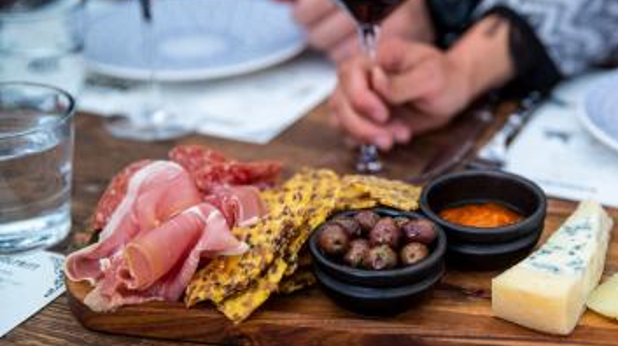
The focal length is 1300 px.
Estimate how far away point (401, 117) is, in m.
1.055
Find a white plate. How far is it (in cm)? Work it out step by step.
Position in the image: (195, 35)
Endpoints: (86, 44), (300, 28)
Span in the image = sqrt((300 - 86)^2 + (44 - 28)^2) = 215 px
Actual span: about 20.2 cm
Distance from the camera = focal length * actual span / span in the image = 1300 * 20.2 / 215 = 122.1 cm
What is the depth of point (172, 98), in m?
1.133
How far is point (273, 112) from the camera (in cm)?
109.7
